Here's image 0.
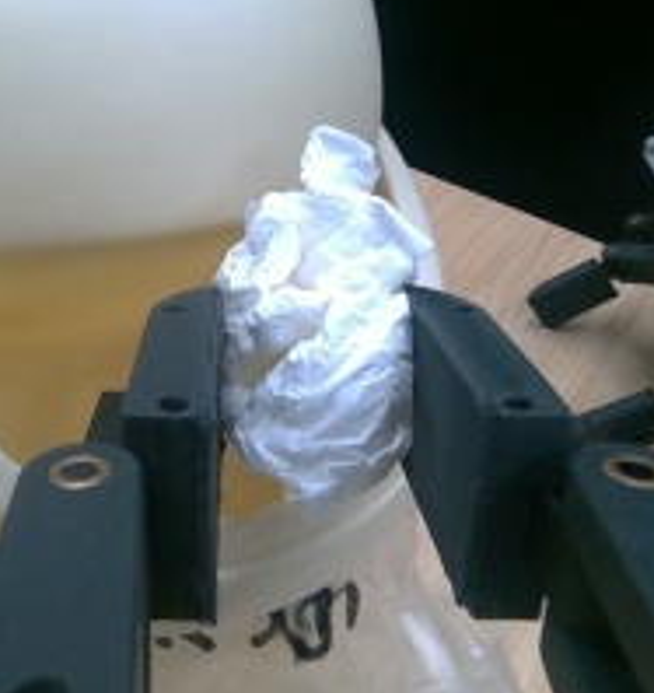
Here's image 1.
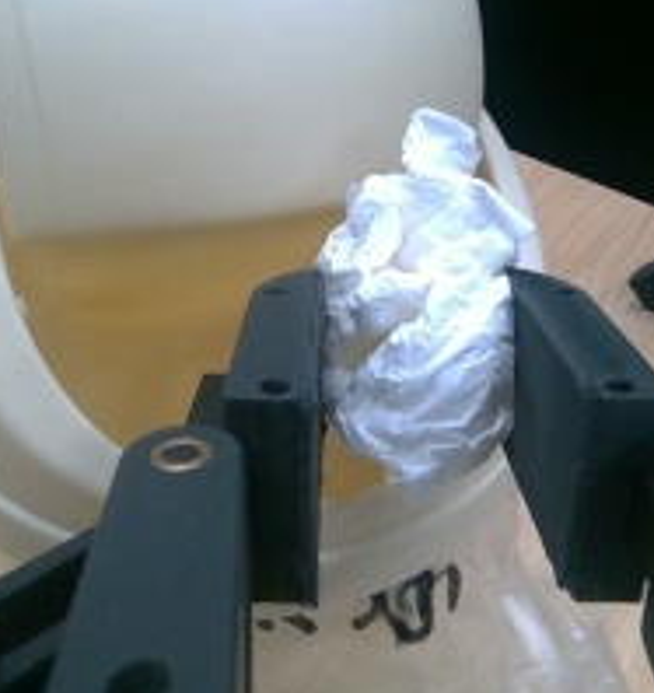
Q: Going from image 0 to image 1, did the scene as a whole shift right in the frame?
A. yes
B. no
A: A
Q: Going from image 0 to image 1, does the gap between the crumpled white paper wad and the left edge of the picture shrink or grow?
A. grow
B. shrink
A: A
